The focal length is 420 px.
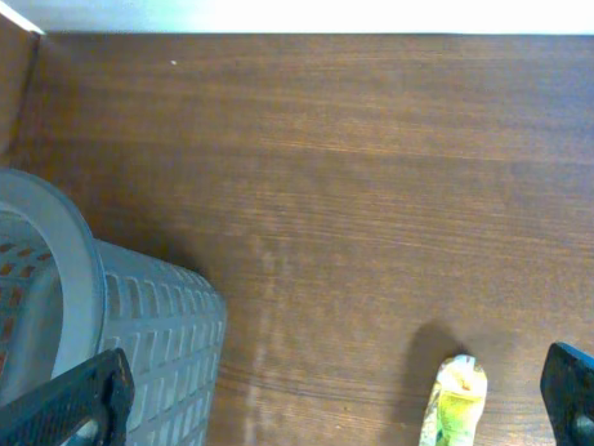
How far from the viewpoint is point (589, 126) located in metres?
0.417

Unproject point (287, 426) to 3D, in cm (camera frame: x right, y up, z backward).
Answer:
(-0.9, -21.4, -44.3)

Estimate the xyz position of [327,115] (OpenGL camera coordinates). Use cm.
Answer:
(3.8, 12.8, -49.6)

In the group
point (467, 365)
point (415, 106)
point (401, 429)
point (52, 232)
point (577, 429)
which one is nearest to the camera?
point (577, 429)

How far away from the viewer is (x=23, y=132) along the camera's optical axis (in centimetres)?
60.4

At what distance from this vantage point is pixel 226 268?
1.619ft

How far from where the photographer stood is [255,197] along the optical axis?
0.500 metres

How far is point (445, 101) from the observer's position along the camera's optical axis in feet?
1.520

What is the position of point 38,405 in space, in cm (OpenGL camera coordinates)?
(-4.3, -3.1, -7.5)

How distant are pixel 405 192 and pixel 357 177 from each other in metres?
0.057

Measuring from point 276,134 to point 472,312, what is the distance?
0.985 ft

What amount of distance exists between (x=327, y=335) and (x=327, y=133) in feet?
0.757

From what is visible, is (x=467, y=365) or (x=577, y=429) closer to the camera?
(x=577, y=429)

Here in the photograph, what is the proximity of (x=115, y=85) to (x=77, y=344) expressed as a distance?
0.467 metres

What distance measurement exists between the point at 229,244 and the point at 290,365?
15.3 centimetres

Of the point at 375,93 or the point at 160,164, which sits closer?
the point at 375,93

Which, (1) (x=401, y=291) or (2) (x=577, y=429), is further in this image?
(1) (x=401, y=291)

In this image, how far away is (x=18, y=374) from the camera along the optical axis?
1.604 ft

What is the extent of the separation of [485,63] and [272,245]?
12.65 inches

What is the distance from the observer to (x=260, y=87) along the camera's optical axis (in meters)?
0.526

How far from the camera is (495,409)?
0.394m

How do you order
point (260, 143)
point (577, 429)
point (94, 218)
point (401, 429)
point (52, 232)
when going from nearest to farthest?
point (577, 429)
point (52, 232)
point (401, 429)
point (260, 143)
point (94, 218)

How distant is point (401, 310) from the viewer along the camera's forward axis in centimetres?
43.5
